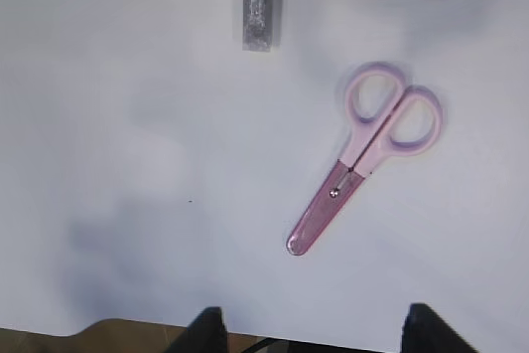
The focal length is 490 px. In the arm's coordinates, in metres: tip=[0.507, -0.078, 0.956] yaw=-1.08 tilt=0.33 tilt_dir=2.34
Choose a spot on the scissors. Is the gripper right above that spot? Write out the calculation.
Scissors: at (365, 152)
Going straight down, the gripper lands at: (399, 124)
Offset right in the picture ≈ -0.016 m
Offset up in the picture ≈ -0.017 m
Picture right, in the arm's axes = (cos(yaw), sin(yaw)) = (cos(-1.08), sin(-1.08)) = (0.471, -0.882)
Picture up, in the arm's axes = (-sin(yaw), cos(yaw)) = (0.882, 0.471)
Move = offset right * picture right + offset up * picture up = -0.016 * (0.471, -0.882) + (-0.017) * (0.882, 0.471) = (-0.023, 0.006) m
Target = tip + move = (0.507, -0.078) + (-0.023, 0.006) = (0.484, -0.072) m
Distance to move = sqrt((-0.023)^2 + 0.006^2) = 0.024 m
Lined up (within 0.02 m)? 0.024 >= 0.02, so no
